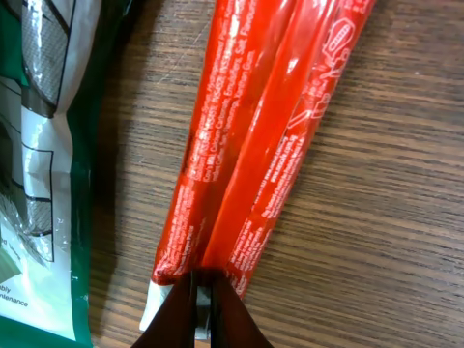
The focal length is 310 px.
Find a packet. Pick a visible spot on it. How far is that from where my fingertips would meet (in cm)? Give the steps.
Where the fingertips would meet: pixel (203, 288), depth: about 9.5 cm
Packet: pixel (220, 222), depth: about 7.9 cm
Forward = object depth - fingertip depth = 7.9 - 9.5 = -1.6 cm
Right of the fingertips: about 0.5 cm
Down from the fingertips: about -2.2 cm
Distance = sqrt(forward^2 + right^2 + down^2) = sqrt((-1.6)^2 + 0.5^2 + (-2.2)^2) = 2.8 cm
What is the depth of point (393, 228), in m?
0.08
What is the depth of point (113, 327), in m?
0.13
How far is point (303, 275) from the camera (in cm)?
9.2
